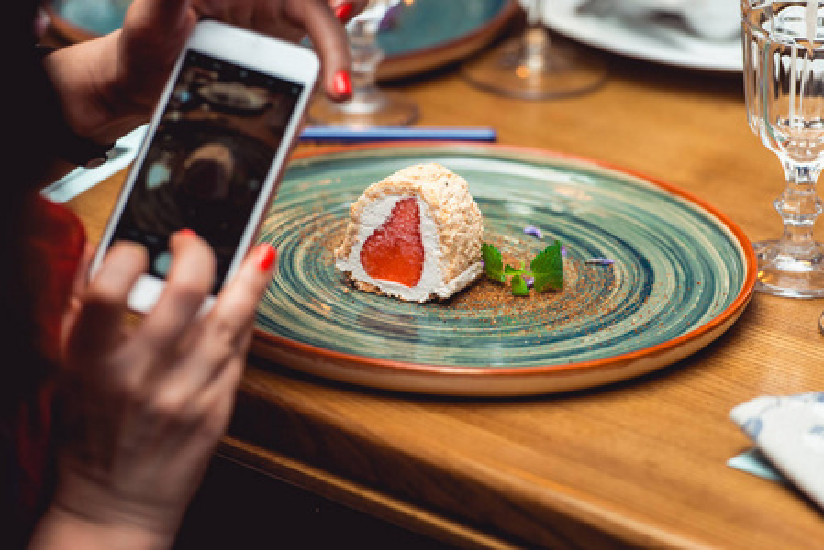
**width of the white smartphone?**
about 63 mm

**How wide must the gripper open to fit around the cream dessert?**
about 80 mm

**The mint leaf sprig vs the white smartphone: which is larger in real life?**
the white smartphone

